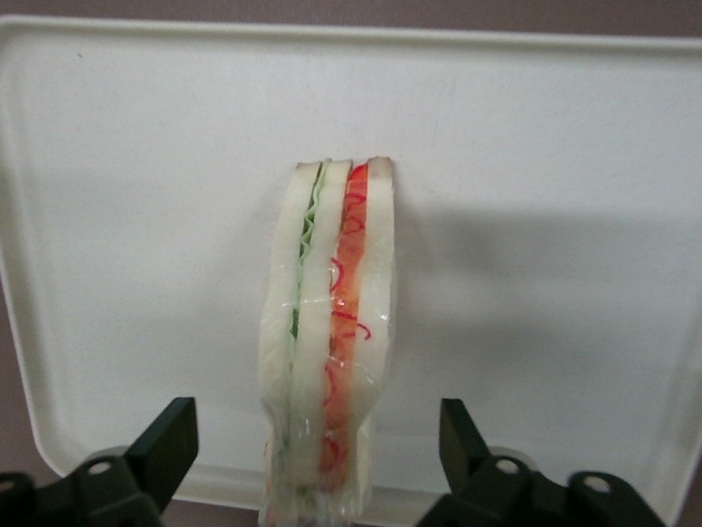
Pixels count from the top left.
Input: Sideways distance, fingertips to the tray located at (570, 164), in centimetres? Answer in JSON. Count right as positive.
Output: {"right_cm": 11}
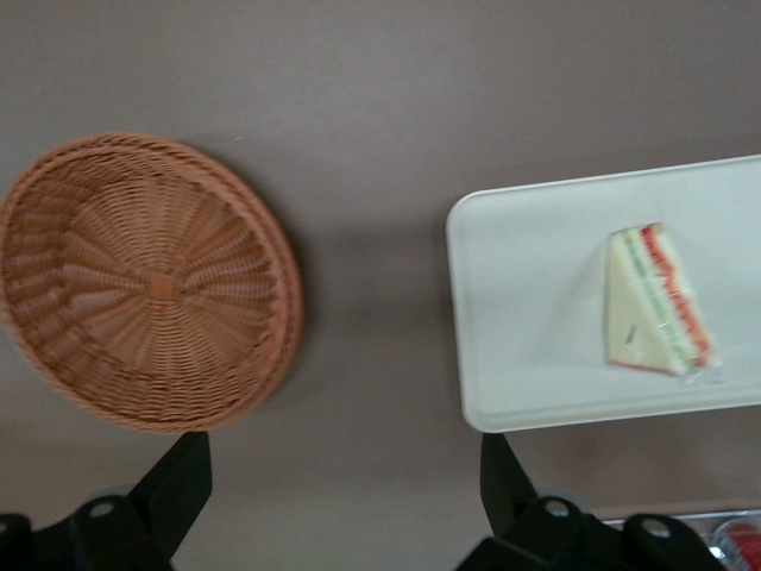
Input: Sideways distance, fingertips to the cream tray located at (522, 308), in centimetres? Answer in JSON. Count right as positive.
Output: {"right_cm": 16}
